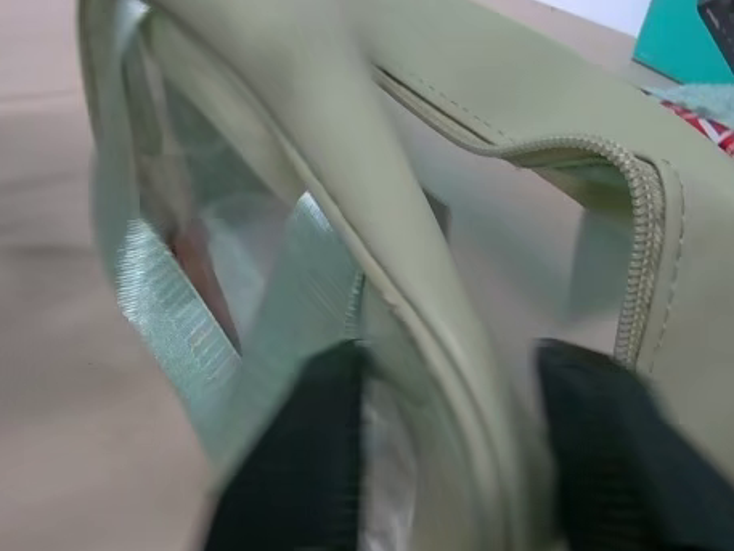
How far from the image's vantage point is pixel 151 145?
7.55 inches

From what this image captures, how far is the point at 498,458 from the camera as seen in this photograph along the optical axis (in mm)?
74

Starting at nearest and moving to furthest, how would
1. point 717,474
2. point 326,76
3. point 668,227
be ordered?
1. point 717,474
2. point 668,227
3. point 326,76

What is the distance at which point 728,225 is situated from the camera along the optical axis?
0.092 meters

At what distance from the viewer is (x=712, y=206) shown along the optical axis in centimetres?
9.0

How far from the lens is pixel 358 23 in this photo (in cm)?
14.0

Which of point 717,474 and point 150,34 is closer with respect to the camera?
point 717,474

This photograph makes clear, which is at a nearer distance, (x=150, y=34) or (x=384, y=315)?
(x=384, y=315)

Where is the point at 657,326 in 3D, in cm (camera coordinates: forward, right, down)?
(8.9, 4.1, 0.7)

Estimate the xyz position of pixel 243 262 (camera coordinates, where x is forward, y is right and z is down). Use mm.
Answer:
(176, -34, -3)

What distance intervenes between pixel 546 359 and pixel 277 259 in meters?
0.061

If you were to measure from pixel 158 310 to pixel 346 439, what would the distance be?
0.473ft

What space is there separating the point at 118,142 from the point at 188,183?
0.033m

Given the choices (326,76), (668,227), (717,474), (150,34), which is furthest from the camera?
(150,34)

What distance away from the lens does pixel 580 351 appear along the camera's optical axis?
8.5 centimetres

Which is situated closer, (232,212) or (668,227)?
(668,227)

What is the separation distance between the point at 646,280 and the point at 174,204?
0.474 feet

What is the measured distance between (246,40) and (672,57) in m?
0.569

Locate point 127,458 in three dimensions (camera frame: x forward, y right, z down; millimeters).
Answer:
(235, -88, 68)

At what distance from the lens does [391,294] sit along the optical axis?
8.6 centimetres

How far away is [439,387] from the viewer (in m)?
0.078

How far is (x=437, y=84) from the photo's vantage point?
126 mm

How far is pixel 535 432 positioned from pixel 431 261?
26mm
